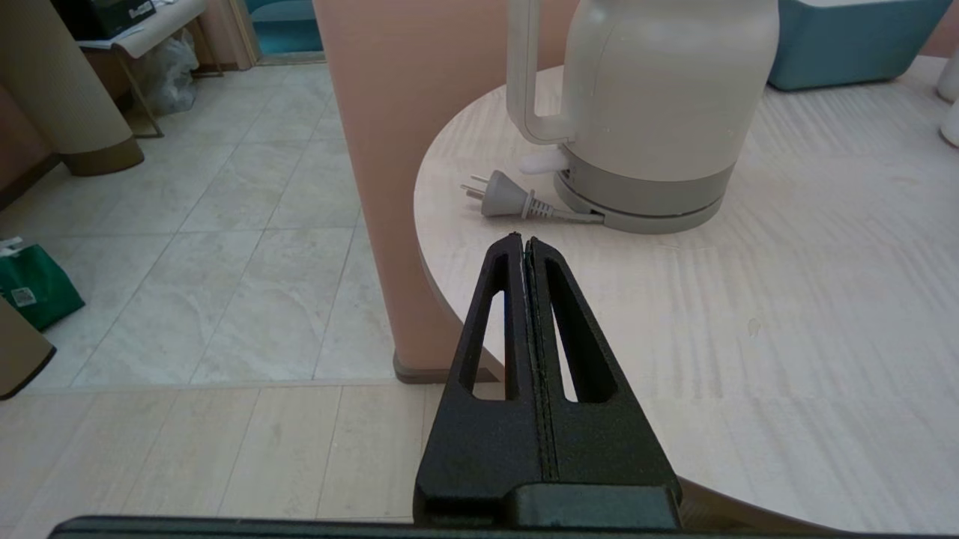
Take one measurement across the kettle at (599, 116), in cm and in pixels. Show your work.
Actual span ≈ 16.9 cm
Opposite edges: (510, 116), (751, 116)
Span in pixels = 751 − 510 = 241 px
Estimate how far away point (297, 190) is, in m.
1.81
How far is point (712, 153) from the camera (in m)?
0.35
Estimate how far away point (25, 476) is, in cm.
107.3
